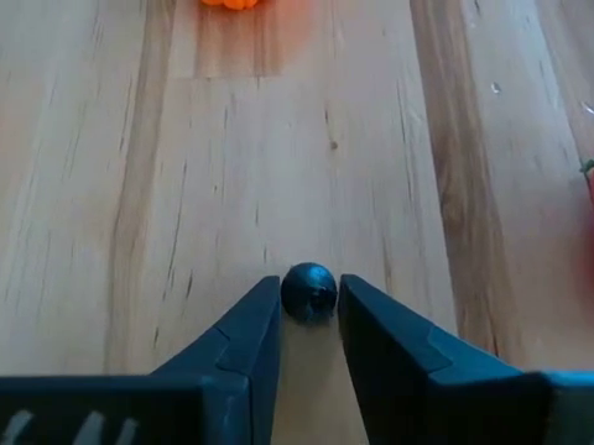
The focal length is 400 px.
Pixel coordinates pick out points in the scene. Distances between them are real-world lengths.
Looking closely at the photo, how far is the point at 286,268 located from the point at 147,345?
0.043 meters

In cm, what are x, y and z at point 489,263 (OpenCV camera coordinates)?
(5.4, 1.2, 11.5)

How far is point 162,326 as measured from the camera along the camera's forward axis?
11.0 centimetres

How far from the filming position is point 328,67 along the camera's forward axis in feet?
0.455

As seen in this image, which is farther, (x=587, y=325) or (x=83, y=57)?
(x=83, y=57)

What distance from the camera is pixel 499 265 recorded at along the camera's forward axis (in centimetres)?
11.5

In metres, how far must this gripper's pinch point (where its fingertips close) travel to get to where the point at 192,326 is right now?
0.036

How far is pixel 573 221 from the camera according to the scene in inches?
4.68

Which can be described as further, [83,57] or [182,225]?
[83,57]

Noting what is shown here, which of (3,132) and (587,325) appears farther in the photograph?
(3,132)

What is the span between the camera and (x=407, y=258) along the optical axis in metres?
0.116

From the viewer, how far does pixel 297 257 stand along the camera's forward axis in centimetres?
11.6

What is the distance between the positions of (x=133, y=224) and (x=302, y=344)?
0.061m

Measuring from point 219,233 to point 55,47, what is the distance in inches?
3.85

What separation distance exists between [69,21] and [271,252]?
120 millimetres

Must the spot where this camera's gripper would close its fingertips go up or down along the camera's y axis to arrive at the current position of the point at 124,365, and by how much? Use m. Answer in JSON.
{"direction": "down", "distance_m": 0.019}

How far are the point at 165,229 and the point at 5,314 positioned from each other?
0.051 meters

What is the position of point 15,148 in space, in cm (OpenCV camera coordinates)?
(-9.4, -2.5, 12.9)

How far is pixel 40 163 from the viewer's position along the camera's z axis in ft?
0.418

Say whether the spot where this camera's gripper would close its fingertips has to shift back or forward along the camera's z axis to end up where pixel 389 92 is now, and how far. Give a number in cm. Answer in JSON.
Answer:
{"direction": "forward", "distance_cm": 2.6}

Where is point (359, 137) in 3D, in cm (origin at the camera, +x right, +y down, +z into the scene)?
(2.0, -2.7, 12.9)

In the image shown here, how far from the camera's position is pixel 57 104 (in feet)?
0.444

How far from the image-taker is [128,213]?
0.121 metres

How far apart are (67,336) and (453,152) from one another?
0.126 meters

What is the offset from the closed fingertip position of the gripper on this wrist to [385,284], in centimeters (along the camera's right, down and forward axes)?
(1.8, -0.2, 0.4)
